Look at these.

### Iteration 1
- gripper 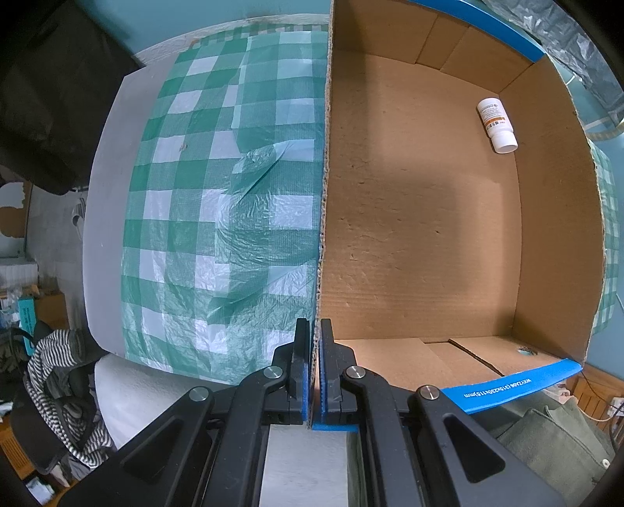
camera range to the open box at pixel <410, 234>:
18.9 centimeters.
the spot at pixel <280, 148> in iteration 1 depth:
19.0 centimeters.

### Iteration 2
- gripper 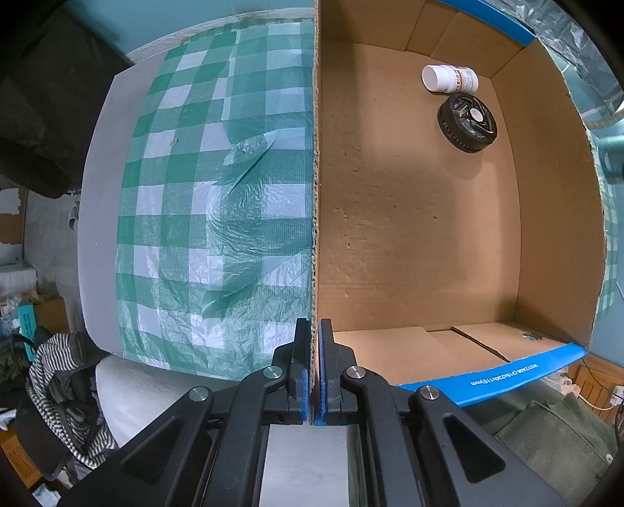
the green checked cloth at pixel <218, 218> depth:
18.9 centimeters.
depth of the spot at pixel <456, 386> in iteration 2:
8.7 centimeters.
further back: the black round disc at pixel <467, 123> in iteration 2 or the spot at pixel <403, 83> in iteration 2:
The spot at pixel <403, 83> in iteration 2.

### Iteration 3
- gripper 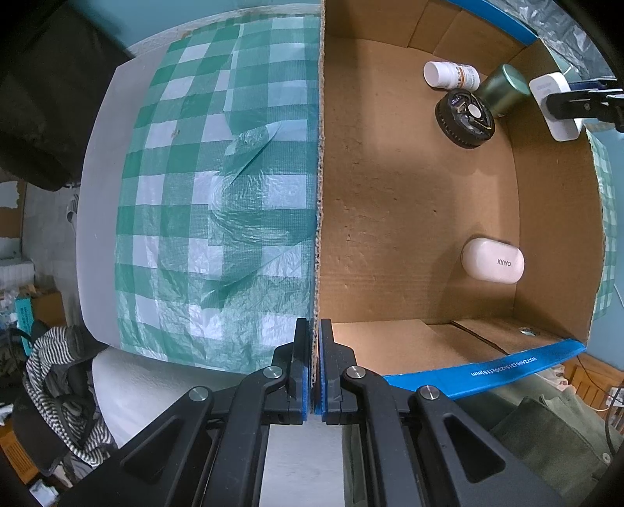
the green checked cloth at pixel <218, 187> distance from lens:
18.6 centimeters.
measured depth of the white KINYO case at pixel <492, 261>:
16.0 centimeters.

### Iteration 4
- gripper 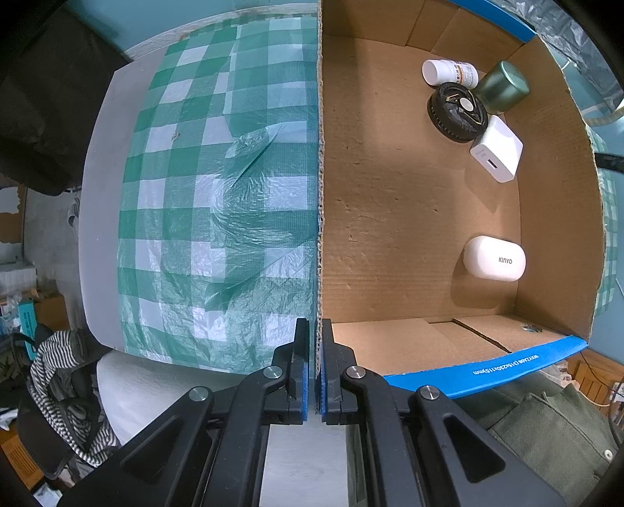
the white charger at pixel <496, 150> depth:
15.0 centimeters.
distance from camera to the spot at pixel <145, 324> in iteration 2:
19.7 centimeters.
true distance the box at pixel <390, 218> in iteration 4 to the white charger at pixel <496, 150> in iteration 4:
12.9 centimeters.
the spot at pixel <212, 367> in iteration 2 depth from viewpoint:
19.8 centimeters.
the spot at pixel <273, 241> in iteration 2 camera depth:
18.9 centimeters.
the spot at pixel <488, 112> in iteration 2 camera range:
14.7 centimeters.
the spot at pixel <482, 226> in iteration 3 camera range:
18.4 centimeters.
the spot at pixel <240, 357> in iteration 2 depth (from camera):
19.6 centimeters.
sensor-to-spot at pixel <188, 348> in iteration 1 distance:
20.0 centimeters.
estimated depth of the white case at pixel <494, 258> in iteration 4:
15.9 centimeters.
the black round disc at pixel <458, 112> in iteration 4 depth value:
14.9 centimeters.
